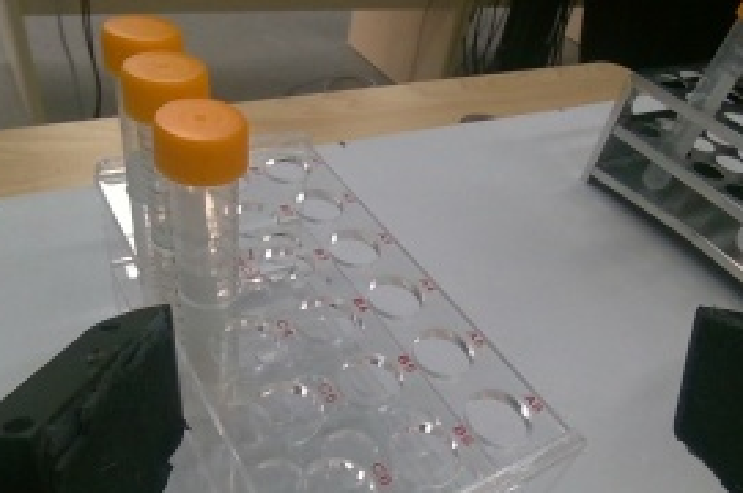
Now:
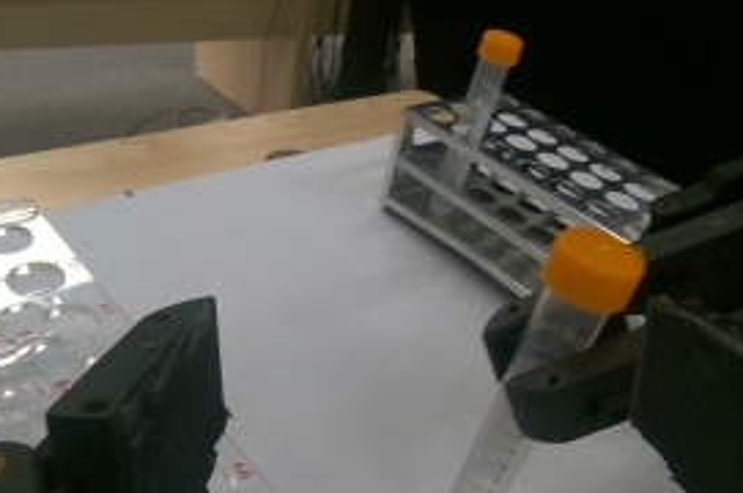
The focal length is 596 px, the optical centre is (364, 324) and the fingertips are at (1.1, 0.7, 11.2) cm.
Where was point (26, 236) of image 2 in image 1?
[300, 167]
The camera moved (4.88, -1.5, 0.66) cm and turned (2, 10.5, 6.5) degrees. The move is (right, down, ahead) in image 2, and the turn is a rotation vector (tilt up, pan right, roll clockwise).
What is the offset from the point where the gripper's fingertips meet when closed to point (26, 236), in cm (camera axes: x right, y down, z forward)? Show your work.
Match in image 1: (300, 167)
Lens distortion: small
With the camera's turn undone = (300, 167) rotated by (-2, -10.5, -6.5) degrees = (170, 198)
Disparity in x = 170 − 26 = 144 px
Pixels from centre = 170 − 364 = -194 px
Depth = (focal length × move right − pixels from centre × move ahead) ÷ disparity = (596 × 4.88 − (-194) × 0.66) ÷ 144 = (2908.48 − (-128.04)) ÷ 144 = 3036.52 ÷ 144 = 21.1 cm
Right of the camera = (x − centre x) × depth ÷ focal length = (26 − 364) × 21.1 ÷ 596 = -12.0 cm
Down from the camera = (y − centre y) × depth ÷ focal length = (236 − 324) × 21.1 ÷ 596 = -3.1 cm
From the fingertips = (right, down, depth) − fingertips = (-12.0, -3.1, 21.1) − (1.1, 0.7, 11.2) = (-13.1, -3.8, 9.9) cm
Would the fingertips close on that exact spot? no
